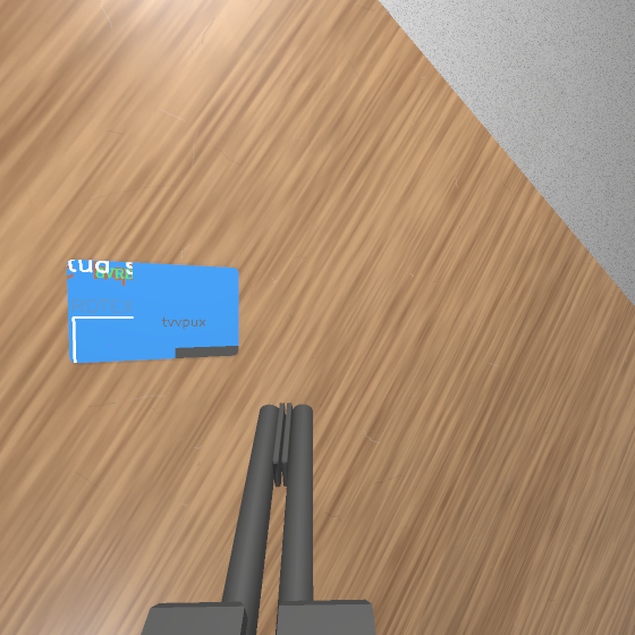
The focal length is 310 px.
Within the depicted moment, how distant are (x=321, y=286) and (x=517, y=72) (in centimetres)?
180.4

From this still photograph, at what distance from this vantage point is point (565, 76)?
1.48 m

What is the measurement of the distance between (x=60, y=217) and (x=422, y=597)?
37.5 centimetres

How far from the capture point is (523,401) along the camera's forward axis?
0.29 metres

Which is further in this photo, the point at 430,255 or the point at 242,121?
the point at 430,255

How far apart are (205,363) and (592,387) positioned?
38.8 cm

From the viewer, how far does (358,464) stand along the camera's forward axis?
230mm

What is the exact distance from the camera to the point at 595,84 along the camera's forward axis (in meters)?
1.56

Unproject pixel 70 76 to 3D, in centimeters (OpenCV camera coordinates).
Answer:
(-12.3, -12.0, 15.5)

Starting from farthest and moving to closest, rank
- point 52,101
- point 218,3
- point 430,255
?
point 430,255, point 218,3, point 52,101

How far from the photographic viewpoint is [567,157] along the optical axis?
152.2 centimetres

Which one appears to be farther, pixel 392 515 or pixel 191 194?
pixel 392 515

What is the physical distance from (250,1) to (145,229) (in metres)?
0.15

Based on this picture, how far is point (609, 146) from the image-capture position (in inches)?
64.34

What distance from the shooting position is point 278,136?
0.635 feet

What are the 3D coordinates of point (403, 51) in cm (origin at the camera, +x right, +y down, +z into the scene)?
(6.1, -19.0, 22.1)

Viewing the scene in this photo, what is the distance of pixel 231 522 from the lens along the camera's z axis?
0.652 feet

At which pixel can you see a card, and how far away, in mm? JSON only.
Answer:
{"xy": [150, 311], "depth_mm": 174}
